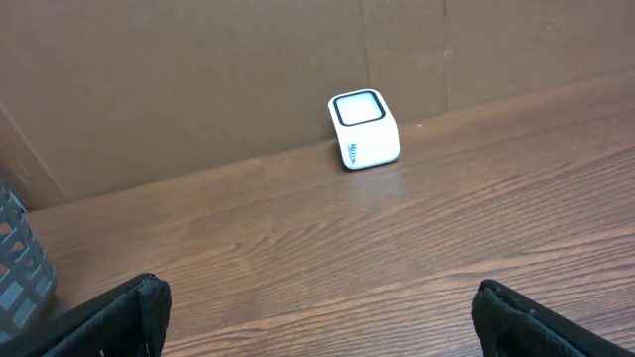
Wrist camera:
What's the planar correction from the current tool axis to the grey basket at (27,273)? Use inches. 10.9 inches to the left, then 5.6 inches down
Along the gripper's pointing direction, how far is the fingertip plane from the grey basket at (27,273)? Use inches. Roughly 6.4 inches
